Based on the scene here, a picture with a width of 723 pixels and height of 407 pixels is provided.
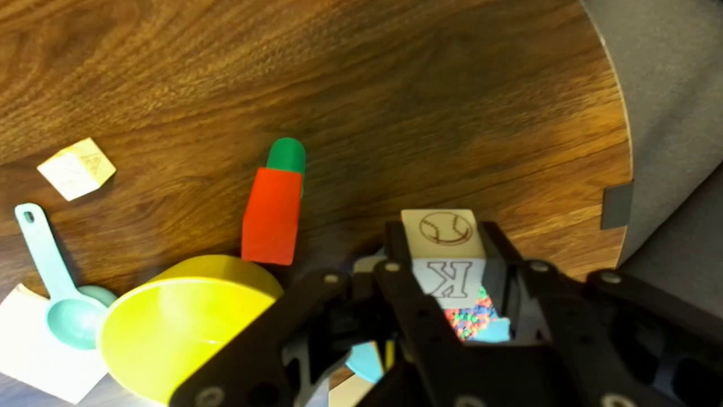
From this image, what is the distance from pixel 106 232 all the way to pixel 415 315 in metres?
0.355

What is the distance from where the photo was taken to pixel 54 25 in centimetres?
27.2

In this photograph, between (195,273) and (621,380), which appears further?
(195,273)

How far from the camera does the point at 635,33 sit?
0.923m

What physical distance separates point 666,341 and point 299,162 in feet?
0.813

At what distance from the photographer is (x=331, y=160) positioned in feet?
1.115

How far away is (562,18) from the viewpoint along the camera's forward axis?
29.3 cm

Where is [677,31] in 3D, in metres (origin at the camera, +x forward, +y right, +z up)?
(0.923, 0.696, 0.386)

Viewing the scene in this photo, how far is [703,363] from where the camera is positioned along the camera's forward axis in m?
0.094

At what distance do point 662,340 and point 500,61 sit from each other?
0.247 m

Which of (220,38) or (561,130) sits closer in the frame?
(220,38)

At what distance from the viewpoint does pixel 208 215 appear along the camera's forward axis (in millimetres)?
359

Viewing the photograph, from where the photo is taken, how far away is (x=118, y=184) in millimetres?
337

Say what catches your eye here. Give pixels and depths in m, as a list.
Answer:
- orange block [273,217]: 0.230 m
- pale block [445,255]: 0.152 m

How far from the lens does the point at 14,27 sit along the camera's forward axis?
0.271 meters

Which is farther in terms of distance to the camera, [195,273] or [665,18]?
[665,18]

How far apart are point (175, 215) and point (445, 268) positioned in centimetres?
28.1

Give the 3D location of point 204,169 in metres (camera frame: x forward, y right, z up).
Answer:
(0.336, -0.130, 0.029)
